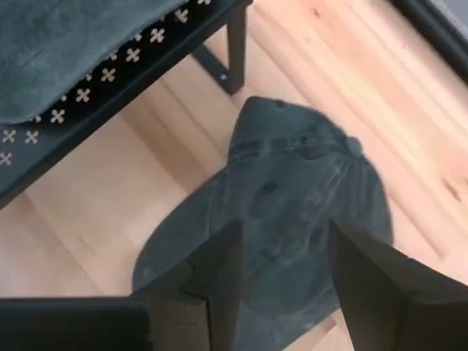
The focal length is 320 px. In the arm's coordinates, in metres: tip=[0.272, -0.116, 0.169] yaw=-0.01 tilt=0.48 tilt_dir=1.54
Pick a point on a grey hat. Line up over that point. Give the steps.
Grey hat: pixel (298, 179)
Spot straight below the gripper: (272, 223)
Offset right in the image ~ 0.019 m
Offset up in the image ~ 0.031 m
Image right, in the arm's axes = (cos(yaw), sin(yaw)) = (cos(-0.01), sin(-0.01)) = (1.000, -0.010)
Image up, in the arm's axes = (-sin(yaw), cos(yaw)) = (0.010, 1.000)
Move = offset right * image right + offset up * image up = 0.019 * (1.000, -0.010) + 0.031 * (0.010, 1.000) = (0.019, 0.031) m
Goal = tip + move = (0.272, -0.116) + (0.019, 0.031) = (0.291, -0.085) m
Length of the move = sqrt(0.019**2 + 0.031**2) = 0.036 m
Lined up already (within 0.02 m)? 0.036 >= 0.02, so no
